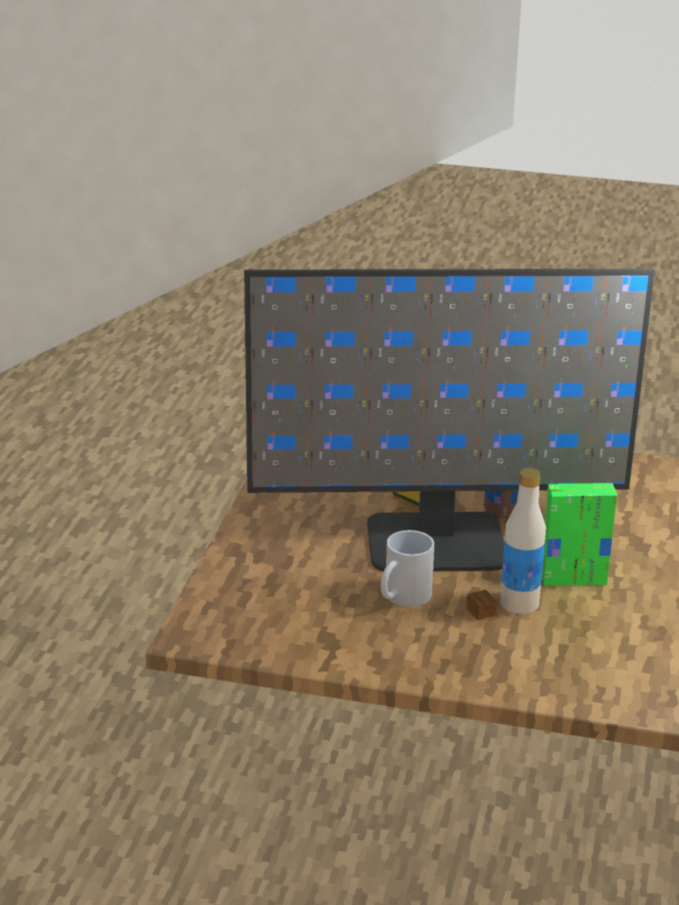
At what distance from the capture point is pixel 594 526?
2.534m

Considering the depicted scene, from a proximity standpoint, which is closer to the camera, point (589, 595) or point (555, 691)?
point (555, 691)

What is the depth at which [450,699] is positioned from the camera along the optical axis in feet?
7.631

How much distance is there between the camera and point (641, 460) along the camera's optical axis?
294.7cm

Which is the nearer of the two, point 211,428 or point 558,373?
point 558,373

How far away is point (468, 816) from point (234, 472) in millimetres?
1563

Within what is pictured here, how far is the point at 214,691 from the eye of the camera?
3.829 metres

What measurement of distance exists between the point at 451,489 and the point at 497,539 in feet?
0.407

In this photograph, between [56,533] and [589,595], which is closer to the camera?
[589,595]

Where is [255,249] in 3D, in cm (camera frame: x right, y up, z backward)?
(-31.7, 76.9, -622.9)

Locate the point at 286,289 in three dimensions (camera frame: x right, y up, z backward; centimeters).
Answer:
(-8.0, 24.4, -245.5)

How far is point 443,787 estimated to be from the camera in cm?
354.6

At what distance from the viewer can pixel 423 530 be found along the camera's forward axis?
268.3cm

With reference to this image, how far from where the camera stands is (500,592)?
253.7 centimetres

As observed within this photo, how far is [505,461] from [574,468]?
113mm

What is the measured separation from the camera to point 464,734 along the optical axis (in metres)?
3.703

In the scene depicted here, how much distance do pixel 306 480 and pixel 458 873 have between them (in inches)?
43.55
